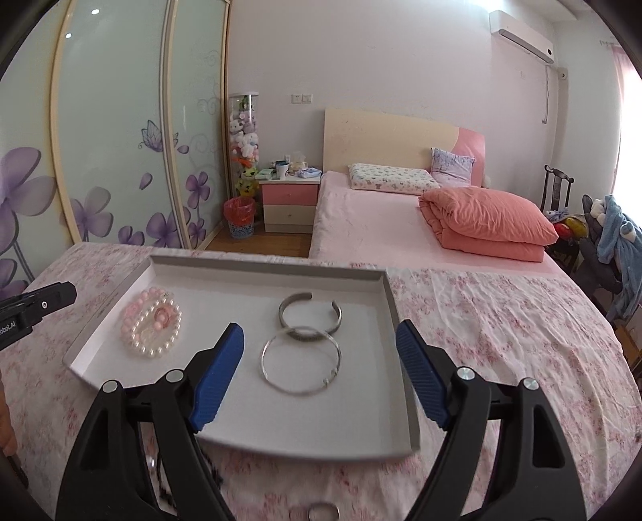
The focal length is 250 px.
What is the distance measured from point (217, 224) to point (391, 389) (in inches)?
83.34

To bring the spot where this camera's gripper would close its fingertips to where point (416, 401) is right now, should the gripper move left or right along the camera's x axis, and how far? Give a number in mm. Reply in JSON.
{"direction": "right", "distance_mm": 67}

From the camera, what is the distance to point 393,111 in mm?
1745

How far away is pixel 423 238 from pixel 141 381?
1150mm

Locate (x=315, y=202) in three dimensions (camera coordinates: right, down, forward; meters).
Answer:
(-0.039, -0.439, 1.863)

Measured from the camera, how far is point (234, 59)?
1.537 m

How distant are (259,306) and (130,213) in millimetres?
1185

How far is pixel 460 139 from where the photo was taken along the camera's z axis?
68.22 inches

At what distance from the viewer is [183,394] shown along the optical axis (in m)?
0.062

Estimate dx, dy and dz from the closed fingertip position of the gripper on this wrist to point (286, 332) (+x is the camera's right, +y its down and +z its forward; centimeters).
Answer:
(-3.4, 3.4, 10.5)

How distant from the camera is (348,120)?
1774 millimetres

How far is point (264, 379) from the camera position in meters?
0.194

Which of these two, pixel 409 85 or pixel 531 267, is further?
pixel 409 85

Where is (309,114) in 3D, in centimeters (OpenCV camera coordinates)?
(-8.9, -121.8, 181.8)

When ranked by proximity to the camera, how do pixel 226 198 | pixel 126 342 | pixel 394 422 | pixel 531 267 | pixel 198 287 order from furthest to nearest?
pixel 226 198, pixel 531 267, pixel 198 287, pixel 126 342, pixel 394 422

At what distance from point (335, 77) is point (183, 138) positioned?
1.282 metres

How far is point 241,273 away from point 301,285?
7.7 cm

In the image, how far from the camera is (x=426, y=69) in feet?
4.913

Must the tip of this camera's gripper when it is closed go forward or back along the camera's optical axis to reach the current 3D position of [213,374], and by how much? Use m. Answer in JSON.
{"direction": "back", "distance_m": 0.054}

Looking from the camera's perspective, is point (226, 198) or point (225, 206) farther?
point (226, 198)

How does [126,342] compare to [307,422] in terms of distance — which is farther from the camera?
[126,342]

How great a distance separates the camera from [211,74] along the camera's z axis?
141.2 cm

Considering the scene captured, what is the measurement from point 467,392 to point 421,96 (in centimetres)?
228.5

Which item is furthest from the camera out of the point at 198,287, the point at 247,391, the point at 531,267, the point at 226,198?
the point at 226,198

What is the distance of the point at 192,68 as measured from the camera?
1151 millimetres

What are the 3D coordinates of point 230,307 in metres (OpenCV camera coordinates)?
(-0.102, 0.054, 0.266)

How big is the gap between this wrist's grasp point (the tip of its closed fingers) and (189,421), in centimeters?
8.6
